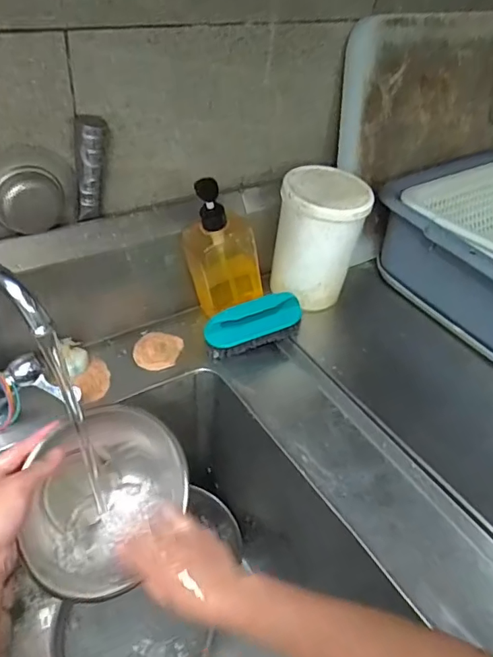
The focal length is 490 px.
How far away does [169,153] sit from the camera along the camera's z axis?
57.9 centimetres

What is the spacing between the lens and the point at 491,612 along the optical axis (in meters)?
0.45

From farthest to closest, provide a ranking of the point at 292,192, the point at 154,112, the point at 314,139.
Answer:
the point at 314,139, the point at 292,192, the point at 154,112

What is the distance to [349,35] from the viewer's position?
2.054 ft

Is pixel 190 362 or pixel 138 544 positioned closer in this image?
pixel 138 544

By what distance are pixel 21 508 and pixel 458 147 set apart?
2.696ft

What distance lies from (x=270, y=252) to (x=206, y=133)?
19.0 cm

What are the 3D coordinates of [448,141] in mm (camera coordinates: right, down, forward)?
(333, -307, 803)

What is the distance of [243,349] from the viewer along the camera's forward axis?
0.65m

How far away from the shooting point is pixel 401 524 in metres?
0.49

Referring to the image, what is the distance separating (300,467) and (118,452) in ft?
0.67

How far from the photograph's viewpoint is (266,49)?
57.1cm

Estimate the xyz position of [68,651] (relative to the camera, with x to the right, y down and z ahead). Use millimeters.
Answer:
(-230, 417, 631)

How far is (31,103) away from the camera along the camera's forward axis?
460 mm

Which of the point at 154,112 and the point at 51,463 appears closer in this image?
the point at 51,463

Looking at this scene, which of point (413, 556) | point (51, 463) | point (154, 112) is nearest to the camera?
point (51, 463)

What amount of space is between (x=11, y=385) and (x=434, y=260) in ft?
1.81

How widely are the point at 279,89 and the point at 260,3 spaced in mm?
106

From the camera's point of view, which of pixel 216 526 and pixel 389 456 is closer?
pixel 389 456

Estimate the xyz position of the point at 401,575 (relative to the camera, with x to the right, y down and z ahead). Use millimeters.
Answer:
(146, 232, 459)

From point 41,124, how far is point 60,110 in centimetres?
2.3

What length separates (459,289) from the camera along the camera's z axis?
0.65 metres

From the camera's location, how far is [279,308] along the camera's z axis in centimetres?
65.1
